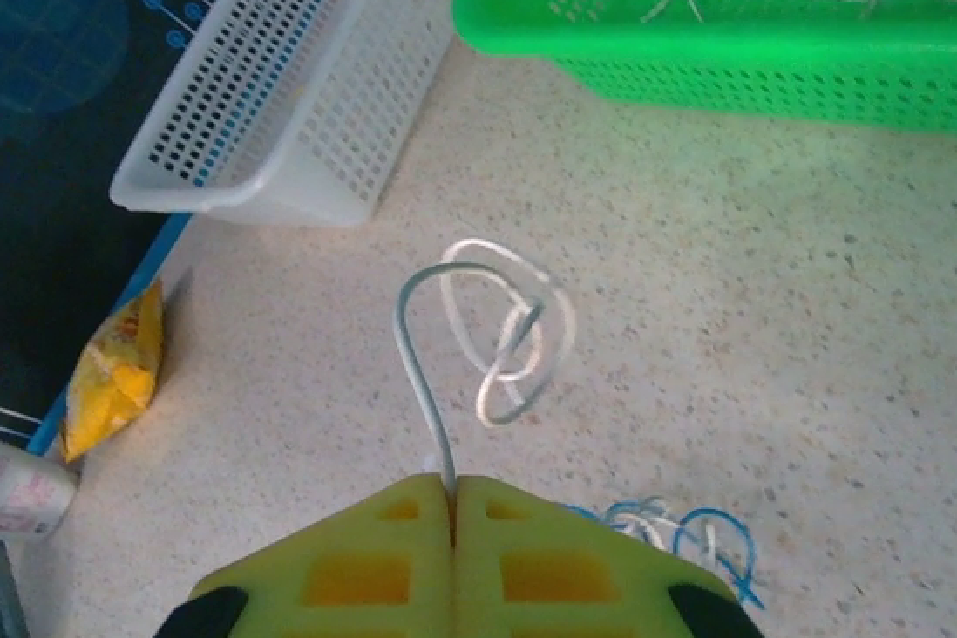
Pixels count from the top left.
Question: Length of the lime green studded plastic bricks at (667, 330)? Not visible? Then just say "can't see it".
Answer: can't see it

Question: Locate a yellow snack packet and estimate the distance from the camera (inches). Not visible? Then just say "can't see it".
Answer: (121, 366), 21.2in

